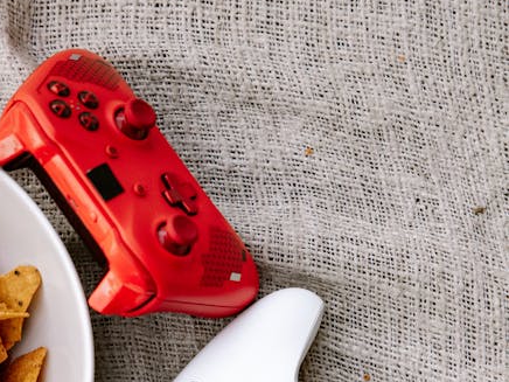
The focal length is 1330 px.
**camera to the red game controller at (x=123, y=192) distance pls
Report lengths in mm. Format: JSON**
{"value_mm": 607}

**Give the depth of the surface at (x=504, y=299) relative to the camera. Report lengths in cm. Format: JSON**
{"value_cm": 67.5}

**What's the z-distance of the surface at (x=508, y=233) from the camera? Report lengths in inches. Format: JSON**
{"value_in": 26.7}

